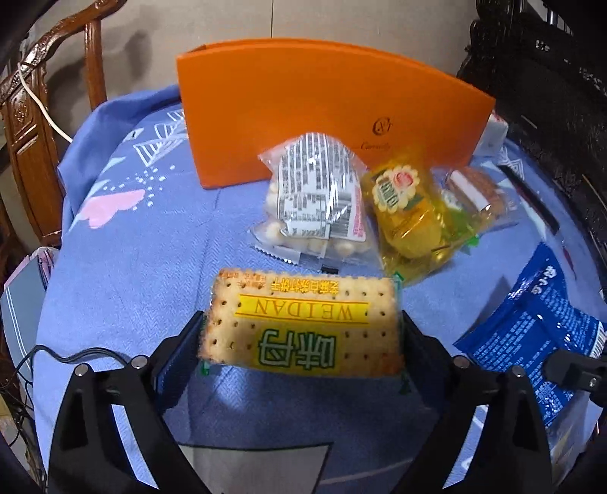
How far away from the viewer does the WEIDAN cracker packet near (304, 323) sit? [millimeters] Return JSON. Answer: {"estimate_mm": 97}
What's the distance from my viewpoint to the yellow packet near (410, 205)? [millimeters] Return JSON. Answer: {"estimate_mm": 128}
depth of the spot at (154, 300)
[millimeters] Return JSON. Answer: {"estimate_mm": 126}
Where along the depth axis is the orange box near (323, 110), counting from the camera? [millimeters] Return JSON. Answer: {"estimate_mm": 154}
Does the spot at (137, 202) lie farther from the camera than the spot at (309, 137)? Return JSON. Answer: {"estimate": true}
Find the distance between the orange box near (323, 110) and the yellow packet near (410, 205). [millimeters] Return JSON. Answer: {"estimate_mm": 96}
